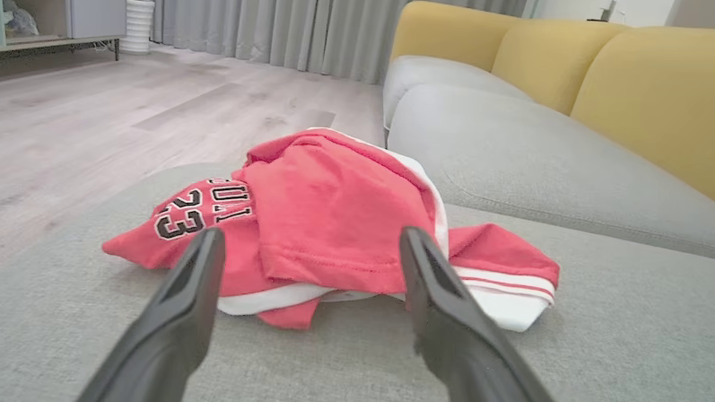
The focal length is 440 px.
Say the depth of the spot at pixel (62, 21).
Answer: Around 85.1 inches
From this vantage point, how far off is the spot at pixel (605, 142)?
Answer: Around 46.3 inches
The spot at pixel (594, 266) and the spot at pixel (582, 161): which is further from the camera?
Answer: The spot at pixel (582, 161)
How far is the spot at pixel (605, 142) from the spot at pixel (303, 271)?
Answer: Around 45.7 inches
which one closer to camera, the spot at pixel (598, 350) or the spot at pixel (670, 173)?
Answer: The spot at pixel (598, 350)
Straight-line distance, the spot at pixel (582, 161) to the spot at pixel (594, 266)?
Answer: Around 20.3 inches
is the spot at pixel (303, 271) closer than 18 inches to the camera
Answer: Yes
